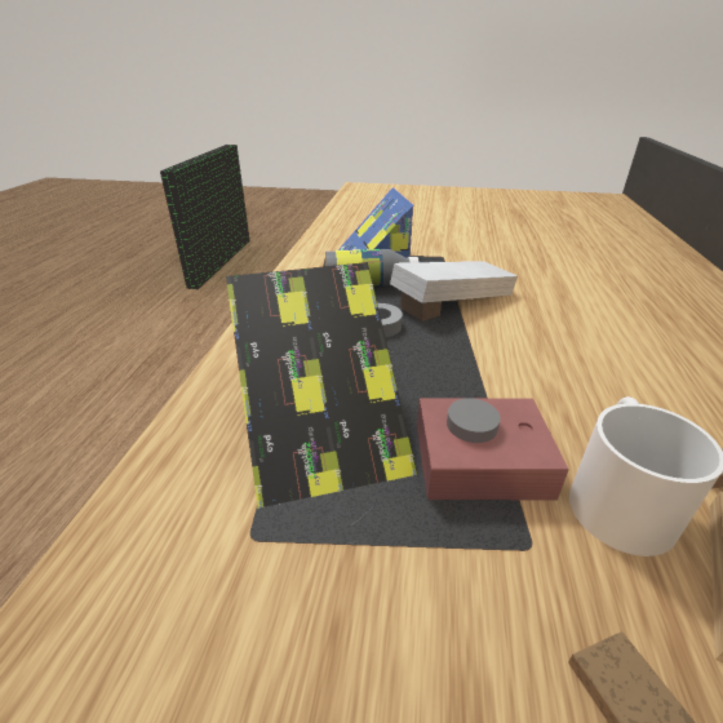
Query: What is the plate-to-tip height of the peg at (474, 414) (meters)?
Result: 0.012
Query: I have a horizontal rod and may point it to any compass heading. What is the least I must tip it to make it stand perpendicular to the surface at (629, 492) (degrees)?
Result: 0
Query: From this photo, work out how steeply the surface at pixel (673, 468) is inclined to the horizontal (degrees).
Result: 90
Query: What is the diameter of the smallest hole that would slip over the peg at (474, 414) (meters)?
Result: 0.043
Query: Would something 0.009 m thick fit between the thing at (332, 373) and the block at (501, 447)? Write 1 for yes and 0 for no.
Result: 0
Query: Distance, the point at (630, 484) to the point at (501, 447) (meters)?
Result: 0.093
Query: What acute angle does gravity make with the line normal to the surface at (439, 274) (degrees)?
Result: 12
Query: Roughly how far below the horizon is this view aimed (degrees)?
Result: 34
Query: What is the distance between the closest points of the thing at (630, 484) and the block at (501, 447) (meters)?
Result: 0.010
